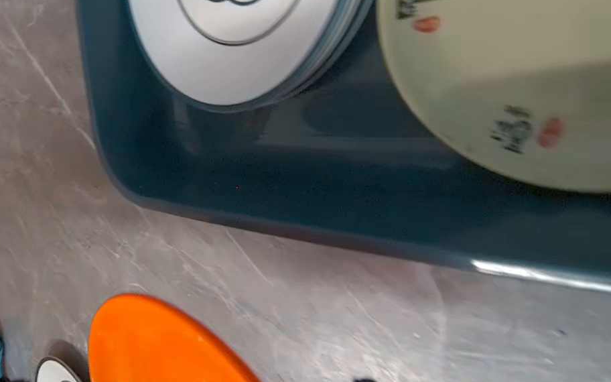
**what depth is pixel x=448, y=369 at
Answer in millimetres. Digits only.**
286

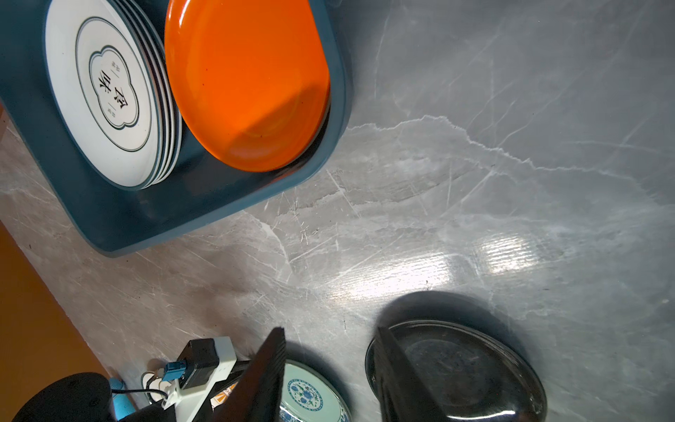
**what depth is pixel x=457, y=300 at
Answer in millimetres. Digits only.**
210

